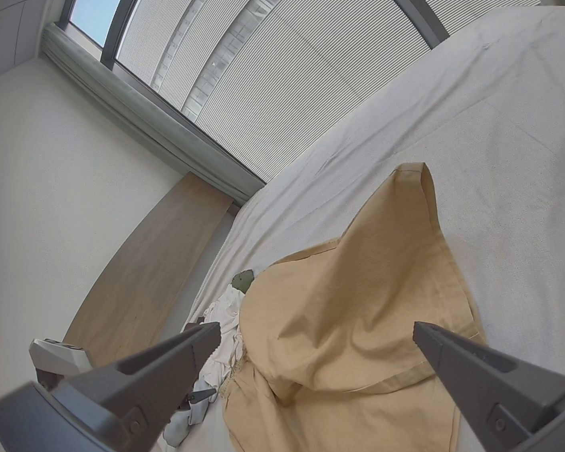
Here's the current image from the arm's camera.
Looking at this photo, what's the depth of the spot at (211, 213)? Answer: 1389 millimeters
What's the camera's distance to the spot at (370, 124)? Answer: 583 millimeters
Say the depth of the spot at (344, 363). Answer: 202 millimeters
